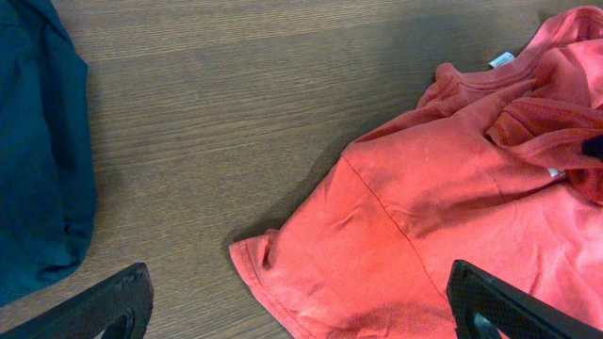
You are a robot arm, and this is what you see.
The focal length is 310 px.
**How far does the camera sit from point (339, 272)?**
9.3 inches

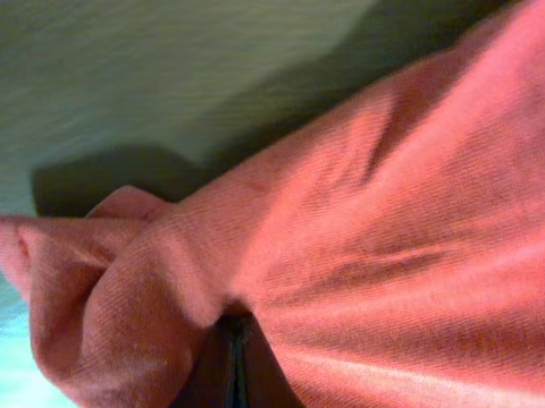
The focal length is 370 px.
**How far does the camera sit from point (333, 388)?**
3.9 inches

